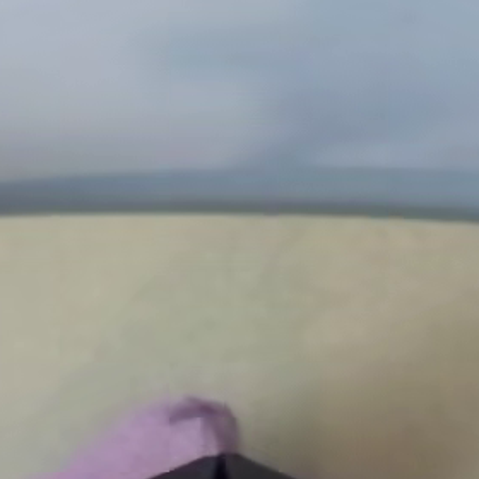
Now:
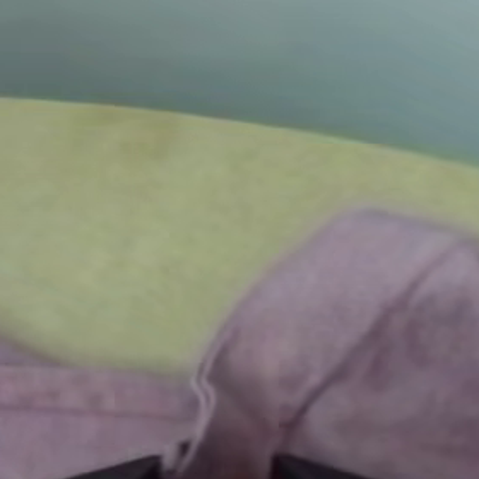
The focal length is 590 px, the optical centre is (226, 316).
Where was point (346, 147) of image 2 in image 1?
[80, 223]
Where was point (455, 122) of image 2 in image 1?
[177, 175]
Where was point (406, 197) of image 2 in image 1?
[110, 249]
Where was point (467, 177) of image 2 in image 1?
[153, 224]
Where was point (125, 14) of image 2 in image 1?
out of view
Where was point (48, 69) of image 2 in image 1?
out of view
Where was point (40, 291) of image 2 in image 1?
out of view
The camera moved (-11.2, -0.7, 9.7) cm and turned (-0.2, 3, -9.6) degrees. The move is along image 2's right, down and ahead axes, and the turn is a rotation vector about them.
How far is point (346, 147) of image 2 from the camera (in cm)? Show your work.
Match in image 1: (80, 223)
Lens distortion: too large to triangulate
Depth by eye ≈ 17.1 cm
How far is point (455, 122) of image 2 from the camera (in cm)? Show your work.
Match in image 1: (177, 175)
Lens distortion: too large to triangulate
Depth by eye ≈ 19.5 cm
